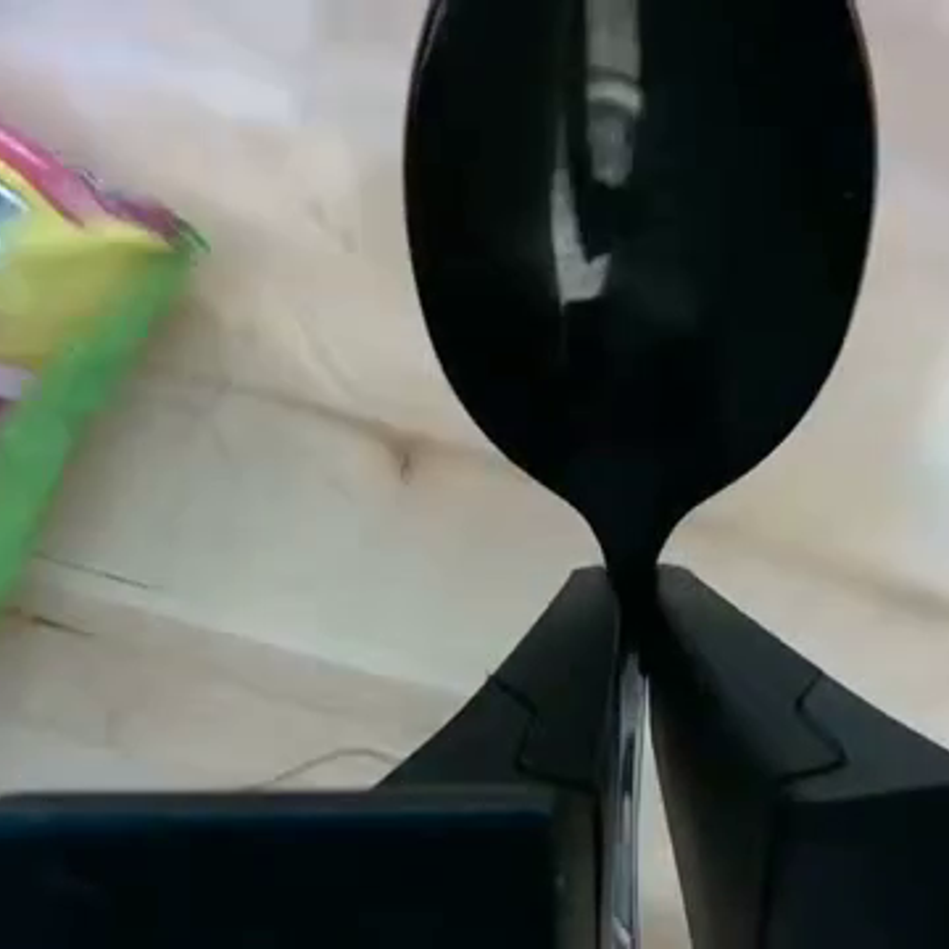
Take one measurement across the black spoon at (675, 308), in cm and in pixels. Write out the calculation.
Physical size ~ 4.4 cm
Opposite edges: (423, 308), (852, 308)
Size in the image = 852 - 423 = 429 px
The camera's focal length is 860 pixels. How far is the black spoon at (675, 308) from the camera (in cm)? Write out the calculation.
Distance = focal length * physical size / size in the image = 860 * 4.4 / 429 = 8.8 cm
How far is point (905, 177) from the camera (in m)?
0.14
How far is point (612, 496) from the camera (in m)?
0.10
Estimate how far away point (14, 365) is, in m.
0.12
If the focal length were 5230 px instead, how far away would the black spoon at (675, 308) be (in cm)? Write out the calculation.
Distance = focal length * physical size / size in the image = 5230 * 4.4 / 429 = 53.6 cm
